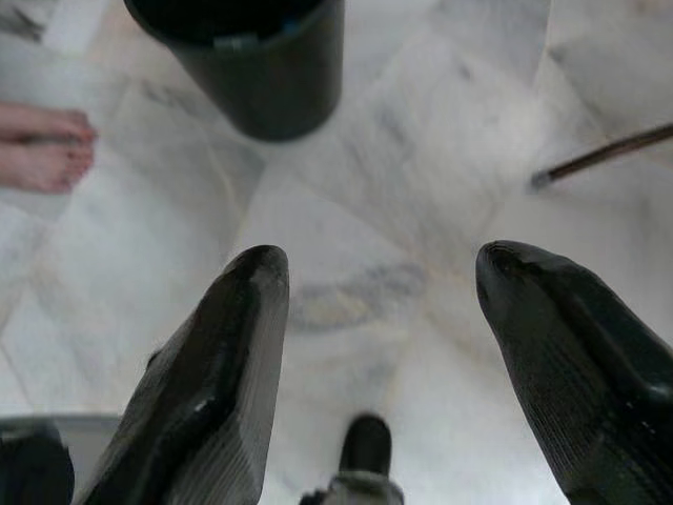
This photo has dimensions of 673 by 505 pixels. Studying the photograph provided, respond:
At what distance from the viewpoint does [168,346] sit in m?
0.065

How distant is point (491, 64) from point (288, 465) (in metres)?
0.775

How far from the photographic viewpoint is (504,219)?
0.708 metres

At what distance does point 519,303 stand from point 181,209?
0.767 meters

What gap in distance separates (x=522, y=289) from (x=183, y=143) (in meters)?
0.829

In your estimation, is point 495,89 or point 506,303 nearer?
point 506,303

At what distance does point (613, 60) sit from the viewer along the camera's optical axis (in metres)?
0.816

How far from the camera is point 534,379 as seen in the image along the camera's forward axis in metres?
0.075

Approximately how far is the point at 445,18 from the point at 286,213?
0.489m

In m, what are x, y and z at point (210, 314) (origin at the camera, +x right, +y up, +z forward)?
(-0.019, -0.010, 0.066)

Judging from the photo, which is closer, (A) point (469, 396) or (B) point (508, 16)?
(A) point (469, 396)

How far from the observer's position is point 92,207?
0.788m

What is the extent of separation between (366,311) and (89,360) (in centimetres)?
46.5

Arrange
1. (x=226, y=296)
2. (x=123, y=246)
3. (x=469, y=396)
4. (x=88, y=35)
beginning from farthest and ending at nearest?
1. (x=88, y=35)
2. (x=123, y=246)
3. (x=469, y=396)
4. (x=226, y=296)

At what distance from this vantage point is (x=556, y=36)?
813mm

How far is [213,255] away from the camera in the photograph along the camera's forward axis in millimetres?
740

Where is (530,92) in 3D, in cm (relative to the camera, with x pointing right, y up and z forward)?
(36.5, 28.8, 77.7)

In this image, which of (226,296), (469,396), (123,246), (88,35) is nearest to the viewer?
(226,296)

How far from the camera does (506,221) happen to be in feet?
2.318

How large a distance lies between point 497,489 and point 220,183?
66.7 centimetres

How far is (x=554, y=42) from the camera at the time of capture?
80.9 centimetres

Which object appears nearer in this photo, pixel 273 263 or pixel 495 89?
pixel 273 263

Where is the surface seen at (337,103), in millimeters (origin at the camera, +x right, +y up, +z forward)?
(9, 261, 765)
